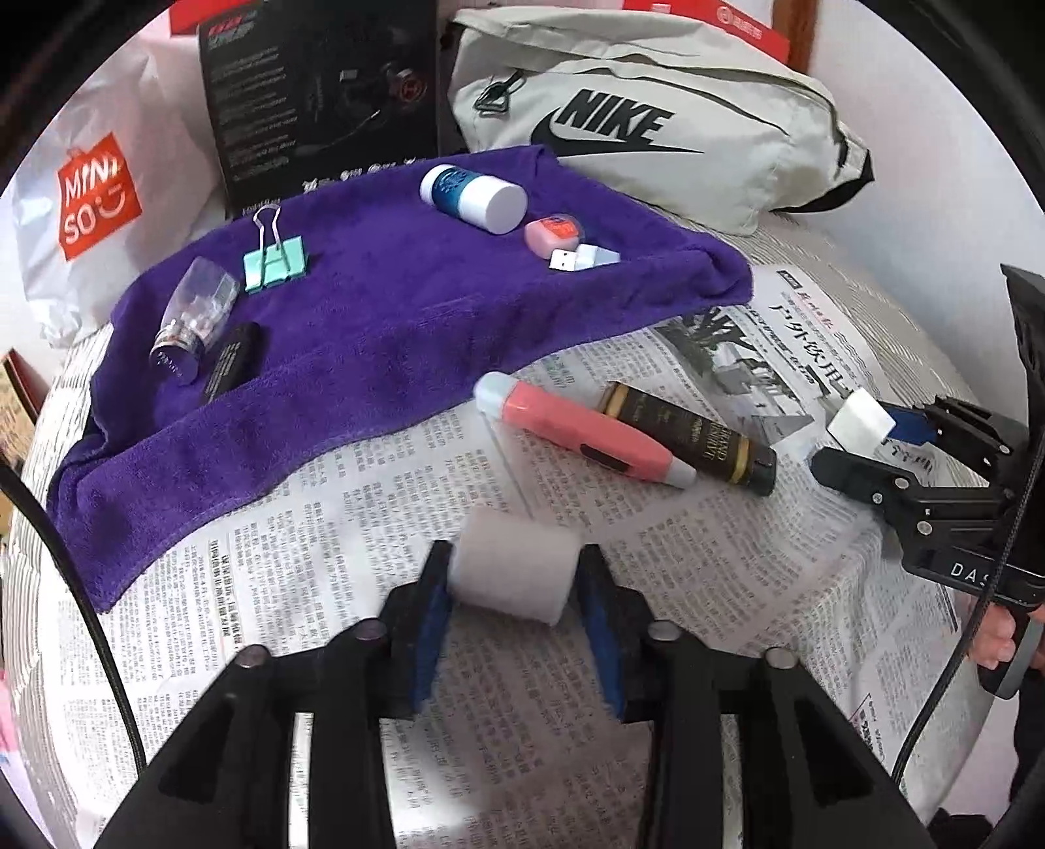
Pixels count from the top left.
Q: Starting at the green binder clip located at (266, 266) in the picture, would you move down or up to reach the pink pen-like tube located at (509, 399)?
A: down
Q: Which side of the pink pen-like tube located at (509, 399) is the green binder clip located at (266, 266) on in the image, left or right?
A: left
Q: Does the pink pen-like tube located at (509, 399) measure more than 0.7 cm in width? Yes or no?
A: yes
